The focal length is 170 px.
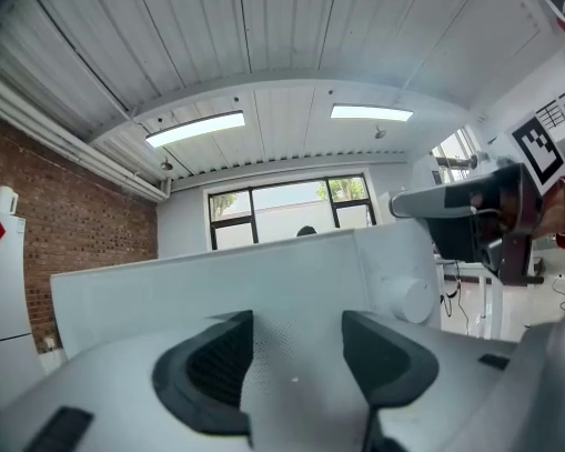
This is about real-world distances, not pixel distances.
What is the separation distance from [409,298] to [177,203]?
377.9 cm

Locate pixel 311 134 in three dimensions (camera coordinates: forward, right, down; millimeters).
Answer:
(2524, 450, -1496)

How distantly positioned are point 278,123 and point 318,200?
171.0 cm

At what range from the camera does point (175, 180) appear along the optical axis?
121.75 inches

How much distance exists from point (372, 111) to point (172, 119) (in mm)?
2424

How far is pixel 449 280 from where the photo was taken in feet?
6.67

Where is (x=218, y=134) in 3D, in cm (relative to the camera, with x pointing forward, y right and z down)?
(222.1, -94.9, -132.1)

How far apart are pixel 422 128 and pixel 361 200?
1.91 metres

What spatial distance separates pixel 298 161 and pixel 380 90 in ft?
6.30

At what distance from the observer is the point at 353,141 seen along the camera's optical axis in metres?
2.77

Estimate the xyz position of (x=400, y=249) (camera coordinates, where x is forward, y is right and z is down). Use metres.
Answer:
(0.127, 0.105, 0.020)

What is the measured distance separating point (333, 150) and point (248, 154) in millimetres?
1630

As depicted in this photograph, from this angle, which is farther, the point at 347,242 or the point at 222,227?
the point at 222,227

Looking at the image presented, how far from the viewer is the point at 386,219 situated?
9.409 ft

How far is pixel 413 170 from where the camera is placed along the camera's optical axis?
3.24 metres

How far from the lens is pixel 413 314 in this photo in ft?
0.34

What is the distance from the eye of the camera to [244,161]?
3.03m

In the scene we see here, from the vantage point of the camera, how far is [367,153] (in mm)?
3198

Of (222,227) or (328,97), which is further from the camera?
(222,227)

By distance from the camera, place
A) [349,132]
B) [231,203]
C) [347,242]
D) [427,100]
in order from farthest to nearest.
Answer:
[231,203]
[349,132]
[427,100]
[347,242]

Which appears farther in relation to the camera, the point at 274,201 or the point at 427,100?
the point at 274,201

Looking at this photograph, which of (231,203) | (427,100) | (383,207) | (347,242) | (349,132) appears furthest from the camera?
(231,203)

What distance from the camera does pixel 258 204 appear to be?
3378mm
